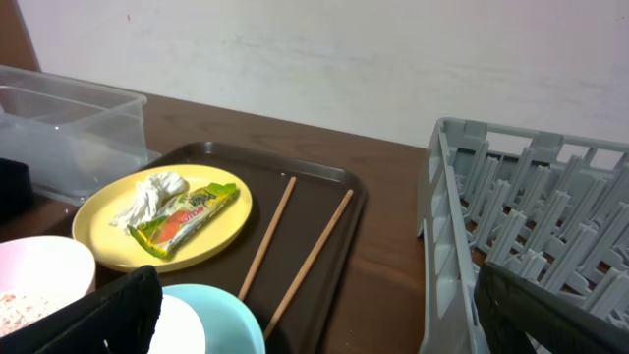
Does this frame include the rack? (Y/N)
Answer:
Y
How far is point <137, 292> from where the picture was taken? Use mm.
Answer:
Approx. 84 mm
Do you have the chopsticks in sight? (Y/N)
Answer:
Y
How far away does point <615, 127> sit from the point where this was shot? Use mm.
Answer:
Approx. 473 mm
